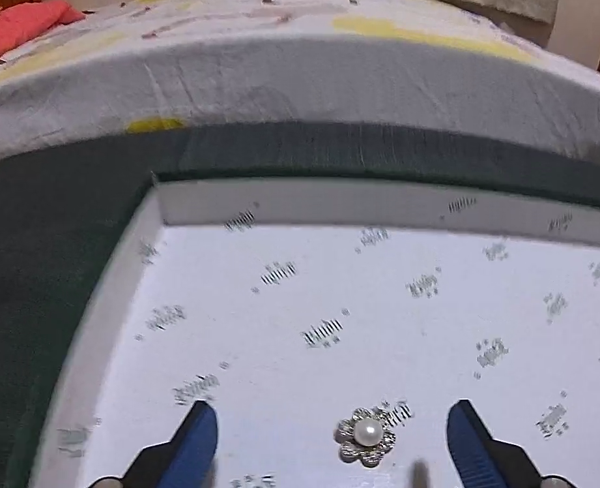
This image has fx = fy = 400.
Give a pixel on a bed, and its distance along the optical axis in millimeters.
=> <301, 75>, 396 millimeters
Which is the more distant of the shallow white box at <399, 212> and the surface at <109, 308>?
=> The shallow white box at <399, 212>.
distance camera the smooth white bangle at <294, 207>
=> This photo doesn't show any smooth white bangle.
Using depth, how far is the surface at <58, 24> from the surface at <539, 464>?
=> 1626 millimeters.
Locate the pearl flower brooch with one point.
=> <366, 437>
